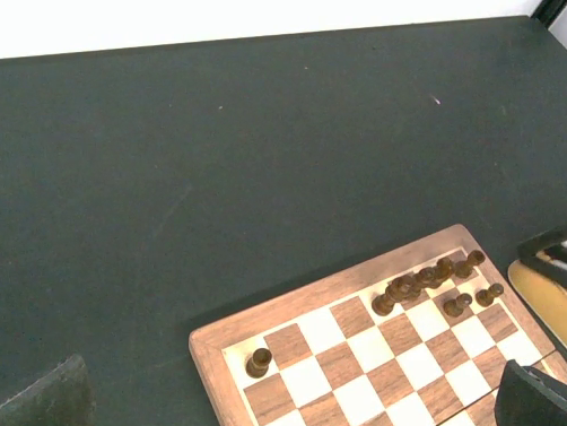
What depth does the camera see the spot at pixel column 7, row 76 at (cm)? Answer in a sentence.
From the lens, the spot at pixel column 7, row 76 is about 47.2 centimeters away.
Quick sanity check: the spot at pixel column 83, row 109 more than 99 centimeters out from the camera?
no
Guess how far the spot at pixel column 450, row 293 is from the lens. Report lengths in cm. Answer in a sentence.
From where the picture was taken, the spot at pixel column 450, row 293 is about 39.4 centimeters away.
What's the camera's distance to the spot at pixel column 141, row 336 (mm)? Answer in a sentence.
The z-distance from the camera to the spot at pixel column 141, row 336 is 350 millimeters.
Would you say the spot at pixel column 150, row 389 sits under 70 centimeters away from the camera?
yes
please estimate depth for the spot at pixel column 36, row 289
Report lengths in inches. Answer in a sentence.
The estimated depth of the spot at pixel column 36, row 289 from the camera is 14.0 inches.
